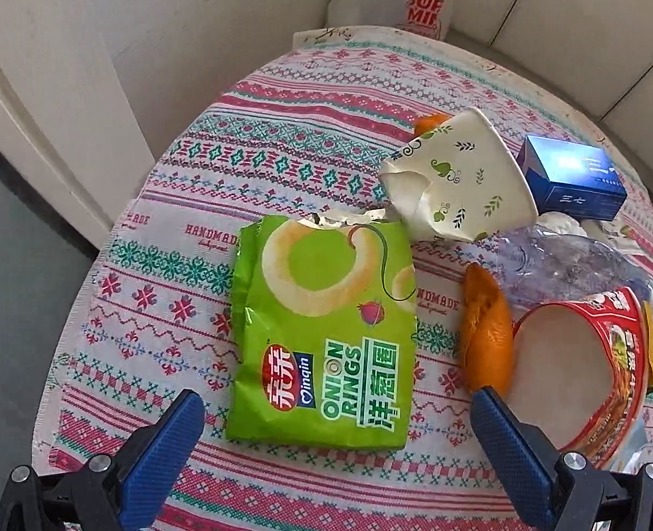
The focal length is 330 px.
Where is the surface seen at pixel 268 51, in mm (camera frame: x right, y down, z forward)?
(-104, -384, 493)

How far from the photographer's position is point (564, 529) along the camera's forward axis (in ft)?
0.117

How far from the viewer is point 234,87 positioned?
27.1 cm

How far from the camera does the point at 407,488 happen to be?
157mm

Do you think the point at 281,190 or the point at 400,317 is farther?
the point at 281,190

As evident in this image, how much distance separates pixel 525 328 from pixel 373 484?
0.132m

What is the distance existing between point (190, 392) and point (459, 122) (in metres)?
0.198

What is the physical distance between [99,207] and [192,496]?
0.183 metres

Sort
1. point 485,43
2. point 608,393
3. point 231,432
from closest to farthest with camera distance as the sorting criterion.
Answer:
1. point 608,393
2. point 231,432
3. point 485,43

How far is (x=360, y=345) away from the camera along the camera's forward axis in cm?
17.0

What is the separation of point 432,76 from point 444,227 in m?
0.217

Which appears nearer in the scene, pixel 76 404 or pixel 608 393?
pixel 608 393

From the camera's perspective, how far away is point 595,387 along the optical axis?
0.364 ft

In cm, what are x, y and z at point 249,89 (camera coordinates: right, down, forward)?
(-7.2, -16.5, 27.1)

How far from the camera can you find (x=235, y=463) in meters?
0.154

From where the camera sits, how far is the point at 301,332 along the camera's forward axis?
0.554ft

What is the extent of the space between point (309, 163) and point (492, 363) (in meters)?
0.180

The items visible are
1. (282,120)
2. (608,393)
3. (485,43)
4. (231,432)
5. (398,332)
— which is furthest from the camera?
(485,43)

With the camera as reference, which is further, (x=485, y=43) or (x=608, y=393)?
(x=485, y=43)

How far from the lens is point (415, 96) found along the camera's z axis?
0.905 ft

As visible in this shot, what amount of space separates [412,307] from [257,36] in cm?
50.2

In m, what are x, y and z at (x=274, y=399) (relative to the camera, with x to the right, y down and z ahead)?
(-0.027, 0.066, 0.154)

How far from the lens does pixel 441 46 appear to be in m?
0.329
